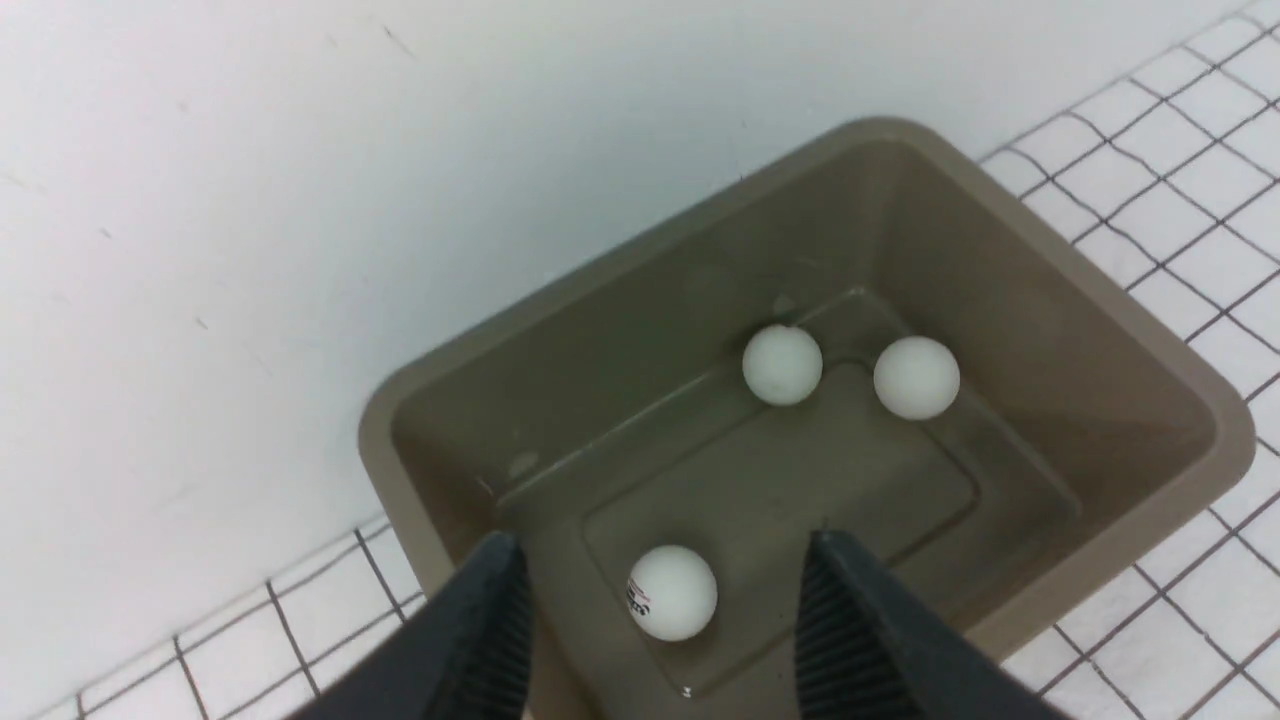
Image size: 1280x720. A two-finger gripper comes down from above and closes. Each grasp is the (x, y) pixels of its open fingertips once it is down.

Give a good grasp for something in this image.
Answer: [[606, 612], [739, 584]]

